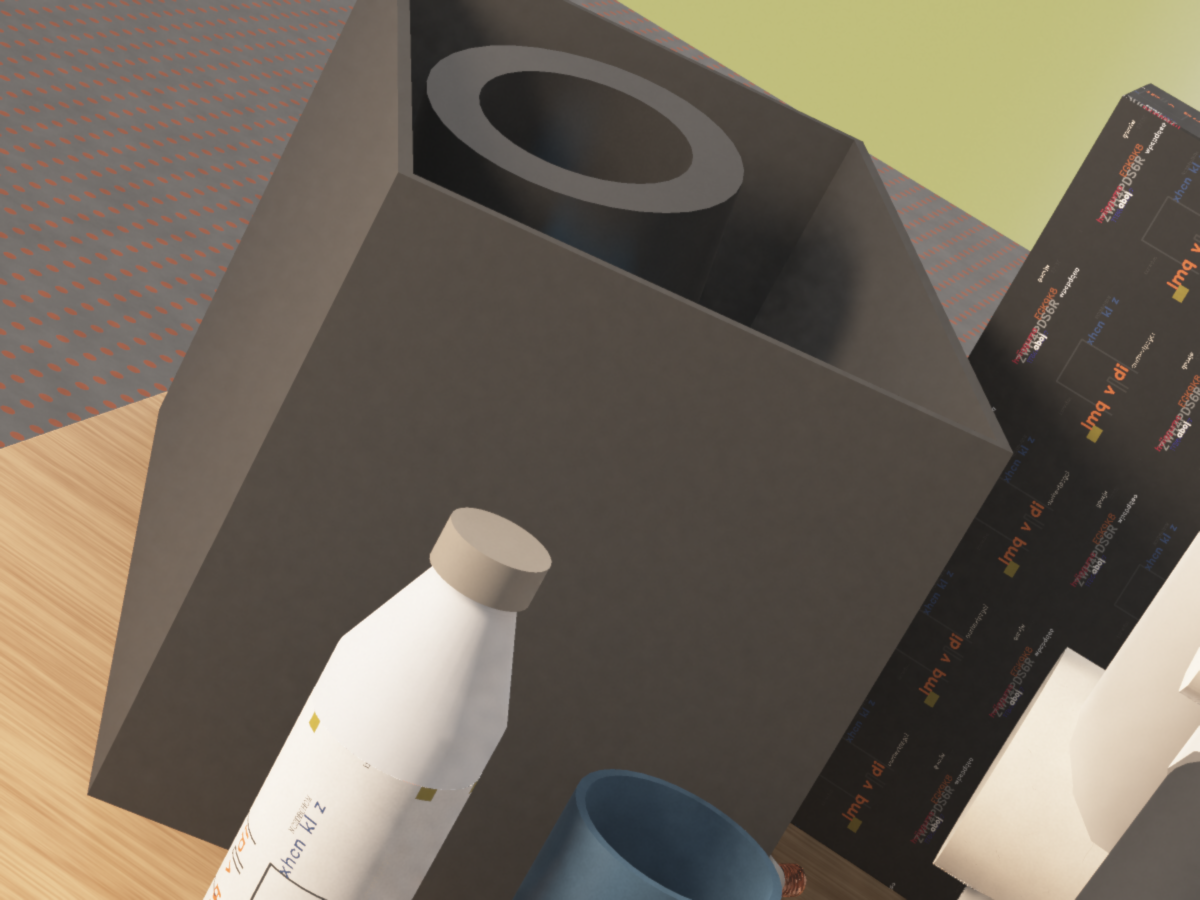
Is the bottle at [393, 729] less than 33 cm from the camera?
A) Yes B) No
B
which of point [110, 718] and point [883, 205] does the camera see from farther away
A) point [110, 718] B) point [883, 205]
B
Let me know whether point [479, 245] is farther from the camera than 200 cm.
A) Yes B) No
B
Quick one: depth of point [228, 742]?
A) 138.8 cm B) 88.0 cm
B
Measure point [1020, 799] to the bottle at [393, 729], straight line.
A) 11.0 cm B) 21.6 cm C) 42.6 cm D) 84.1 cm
B
